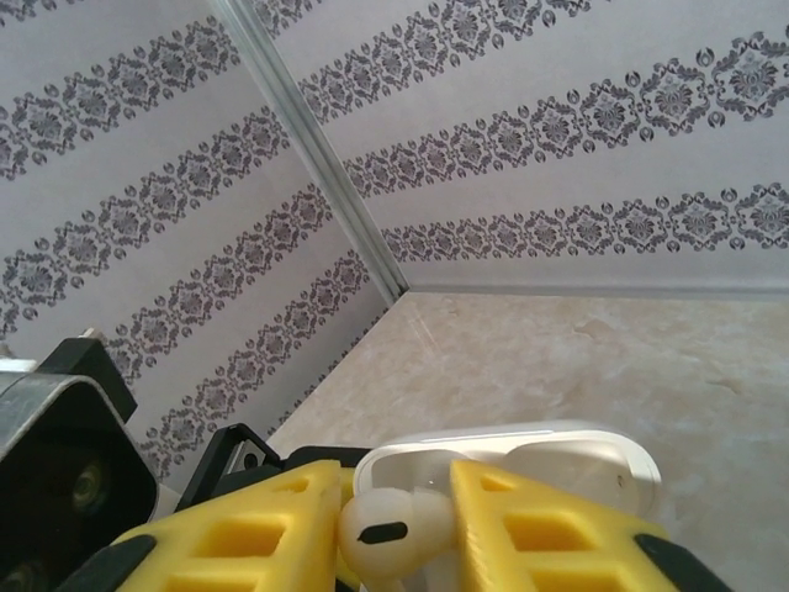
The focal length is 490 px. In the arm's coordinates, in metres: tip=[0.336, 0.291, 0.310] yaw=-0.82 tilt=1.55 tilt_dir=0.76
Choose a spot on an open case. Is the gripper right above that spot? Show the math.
Open case: at (556, 449)
Going straight down, the gripper lands: below the image
Error right in the image ≈ 0.030 m
Error up in the image ≈ 0.002 m
Image right, in the arm's axes = (cos(yaw), sin(yaw)) = (cos(-0.82), sin(-0.82)) = (0.682, -0.731)
Image up, in the arm's axes = (-sin(yaw), cos(yaw)) = (0.731, 0.682)
Move = error right × image right + error up × image up = 0.030 × (0.682, -0.731) + 0.002 × (0.731, 0.682) = (0.022, -0.021) m
Target = tip + move = (0.336, 0.291) + (0.022, -0.021) = (0.358, 0.270) m
Distance to move = √(0.022² + (-0.021)²) = 0.030 m
Lined up (within 0.02 m)? 0.030 ≥ 0.02, so no
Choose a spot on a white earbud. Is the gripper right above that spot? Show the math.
White earbud: at (382, 537)
Going straight down, the gripper lands: below the image
Error right in the image ≈ -0.001 m
Error up in the image ≈ -0.016 m (measured in the arm's xy plane; from this camera angle, the point appears above the landing spot)
Image right, in the arm's axes = (cos(yaw), sin(yaw)) = (cos(-0.82), sin(-0.82)) = (0.682, -0.731)
Image up, in the arm's axes = (-sin(yaw), cos(yaw)) = (0.731, 0.682)
Move = error right × image right + error up × image up = -0.001 × (0.682, -0.731) + (-0.016) × (0.731, 0.682) = (-0.012, -0.010) m
Target = tip + move = (0.336, 0.291) + (-0.012, -0.010) = (0.324, 0.281) m
Distance to move = √((-0.012)² + (-0.010)²) = 0.016 m
Lined up (within 0.02 m)? 0.016 < 0.02, so yes
